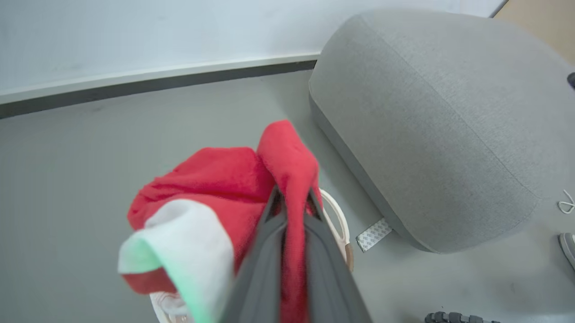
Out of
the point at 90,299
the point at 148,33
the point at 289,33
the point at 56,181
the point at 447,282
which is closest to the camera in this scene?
the point at 90,299

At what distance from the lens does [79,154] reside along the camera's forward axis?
0.474m

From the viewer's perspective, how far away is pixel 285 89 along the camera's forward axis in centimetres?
77.1

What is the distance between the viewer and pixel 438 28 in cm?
45.5

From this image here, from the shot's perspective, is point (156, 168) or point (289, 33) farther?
point (289, 33)

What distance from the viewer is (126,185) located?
47.1 centimetres

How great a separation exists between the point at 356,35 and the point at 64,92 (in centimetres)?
67.7

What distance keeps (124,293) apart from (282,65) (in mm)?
767

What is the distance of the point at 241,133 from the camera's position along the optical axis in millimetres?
627

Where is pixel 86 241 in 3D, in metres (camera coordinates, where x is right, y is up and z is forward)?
(-0.383, -0.133, 0.400)

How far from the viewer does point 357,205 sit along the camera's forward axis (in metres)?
0.609

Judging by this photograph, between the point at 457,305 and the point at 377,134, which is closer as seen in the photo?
the point at 377,134

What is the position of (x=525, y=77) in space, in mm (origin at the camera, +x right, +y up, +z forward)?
(498, 197, 430)

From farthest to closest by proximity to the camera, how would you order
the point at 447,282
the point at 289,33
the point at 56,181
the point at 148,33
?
the point at 289,33, the point at 447,282, the point at 148,33, the point at 56,181

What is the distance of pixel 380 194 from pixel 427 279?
26.4 cm

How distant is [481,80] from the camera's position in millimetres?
392

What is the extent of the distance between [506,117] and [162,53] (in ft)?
2.462

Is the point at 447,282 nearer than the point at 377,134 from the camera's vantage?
No

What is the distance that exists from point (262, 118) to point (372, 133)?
34.0cm

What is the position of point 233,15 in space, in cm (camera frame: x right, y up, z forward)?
(-14.1, 40.5, 55.5)

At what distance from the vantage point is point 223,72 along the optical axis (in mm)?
681

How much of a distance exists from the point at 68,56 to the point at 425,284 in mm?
989

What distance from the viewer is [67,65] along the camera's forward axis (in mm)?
459
